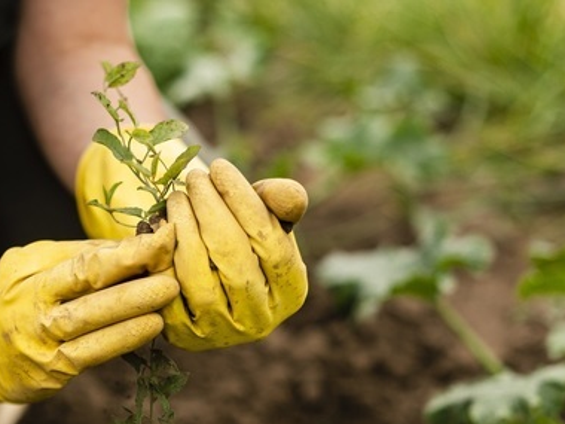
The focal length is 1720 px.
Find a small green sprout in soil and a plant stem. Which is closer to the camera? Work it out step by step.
Small green sprout in soil: pixel (153, 362), depth ≈ 118.0 cm
Plant stem: pixel (469, 336), depth ≈ 162.2 cm
Depths: 118.0 < 162.2
Closer: small green sprout in soil
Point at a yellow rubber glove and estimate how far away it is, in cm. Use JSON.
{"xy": [37, 320], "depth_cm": 115.5}
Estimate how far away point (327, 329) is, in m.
1.798
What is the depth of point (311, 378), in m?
1.702
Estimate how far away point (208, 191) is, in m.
1.151
